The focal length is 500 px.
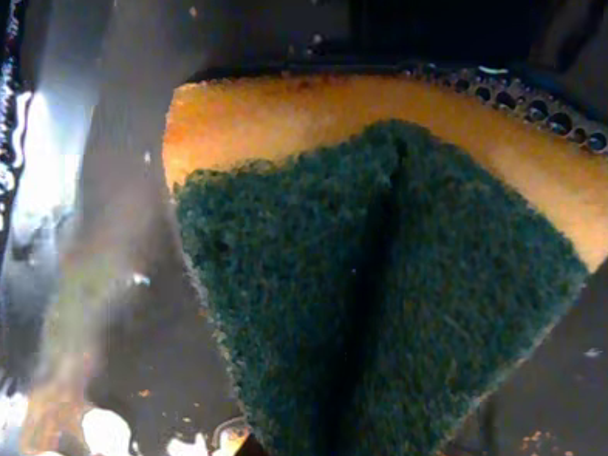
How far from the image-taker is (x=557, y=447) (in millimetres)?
99

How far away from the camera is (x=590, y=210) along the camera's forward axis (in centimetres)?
5.8

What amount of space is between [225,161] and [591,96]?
0.167ft

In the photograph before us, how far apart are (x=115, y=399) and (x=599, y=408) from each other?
0.333 feet

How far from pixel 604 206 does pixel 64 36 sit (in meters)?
0.079

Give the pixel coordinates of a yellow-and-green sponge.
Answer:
[378,297]

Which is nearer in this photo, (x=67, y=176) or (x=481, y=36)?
(x=481, y=36)

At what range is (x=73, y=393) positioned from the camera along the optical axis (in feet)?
0.377

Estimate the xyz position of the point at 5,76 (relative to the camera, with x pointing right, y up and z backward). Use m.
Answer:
(-0.048, 0.024, -0.083)

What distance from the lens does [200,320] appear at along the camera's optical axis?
0.099 meters

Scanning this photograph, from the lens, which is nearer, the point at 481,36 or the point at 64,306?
the point at 481,36

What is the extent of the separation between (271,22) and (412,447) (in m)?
0.061

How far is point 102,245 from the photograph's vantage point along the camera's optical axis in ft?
0.312

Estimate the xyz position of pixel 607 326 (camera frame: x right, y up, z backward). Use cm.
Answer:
(5.3, -1.7, -8.4)

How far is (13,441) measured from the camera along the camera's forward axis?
0.125 meters

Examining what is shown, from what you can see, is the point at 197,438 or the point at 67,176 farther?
the point at 197,438

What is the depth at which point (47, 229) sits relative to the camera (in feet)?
0.314

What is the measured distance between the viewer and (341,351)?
0.072 m
